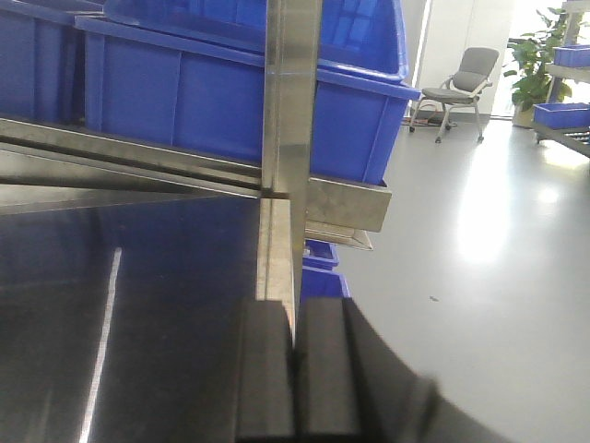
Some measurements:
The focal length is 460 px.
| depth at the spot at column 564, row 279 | 211.4 cm |
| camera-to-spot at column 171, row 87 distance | 63.4 cm |
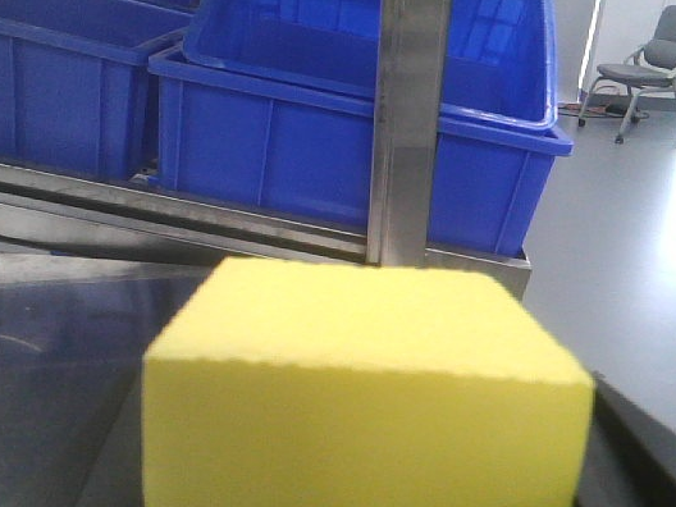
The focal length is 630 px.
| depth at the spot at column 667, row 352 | 203.6 cm |
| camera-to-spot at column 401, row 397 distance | 7.4 cm |
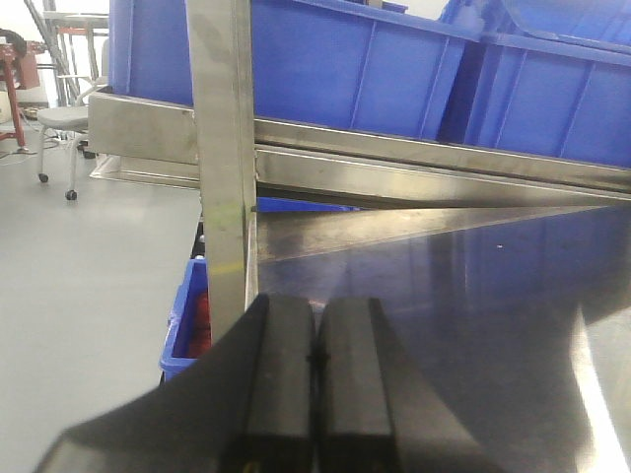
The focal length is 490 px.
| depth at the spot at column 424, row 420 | 7.1 cm |
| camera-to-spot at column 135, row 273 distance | 207.2 cm |
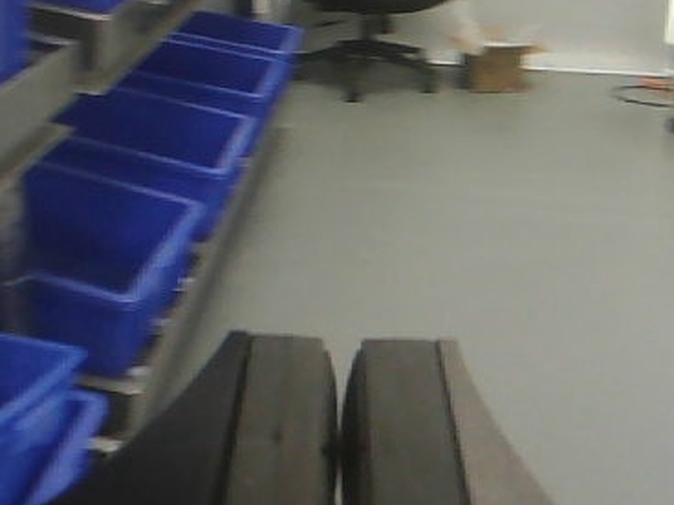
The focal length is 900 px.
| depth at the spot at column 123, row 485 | 8.6 cm |
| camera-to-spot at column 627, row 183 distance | 288.2 cm |
